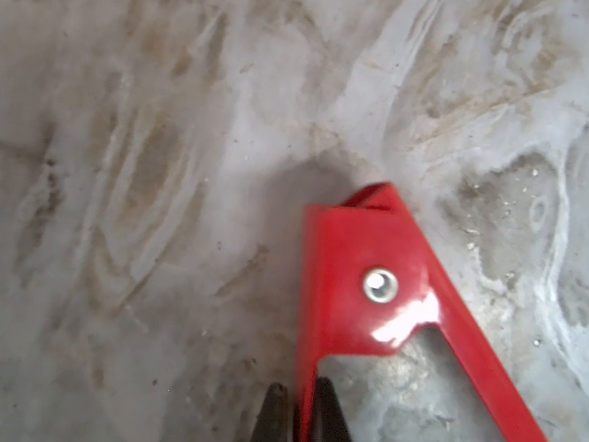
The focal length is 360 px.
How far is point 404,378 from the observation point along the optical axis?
101 millimetres

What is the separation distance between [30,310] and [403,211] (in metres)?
0.101

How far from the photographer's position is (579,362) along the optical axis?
10.4 centimetres

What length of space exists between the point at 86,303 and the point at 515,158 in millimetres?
123

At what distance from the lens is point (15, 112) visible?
9.3cm

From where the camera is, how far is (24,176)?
94 millimetres

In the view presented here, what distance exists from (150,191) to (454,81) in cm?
8.8

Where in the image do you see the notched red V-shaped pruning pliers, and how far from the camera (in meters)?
[374,287], 0.084 meters

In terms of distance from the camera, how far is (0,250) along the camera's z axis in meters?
0.095

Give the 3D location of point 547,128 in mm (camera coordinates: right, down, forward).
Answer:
(71, -25, 100)

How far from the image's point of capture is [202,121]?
96mm

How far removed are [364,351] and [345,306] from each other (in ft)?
0.038

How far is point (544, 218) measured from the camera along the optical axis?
0.102 metres

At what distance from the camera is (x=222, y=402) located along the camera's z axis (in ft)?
0.328

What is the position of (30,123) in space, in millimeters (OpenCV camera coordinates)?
(-70, -24, 94)
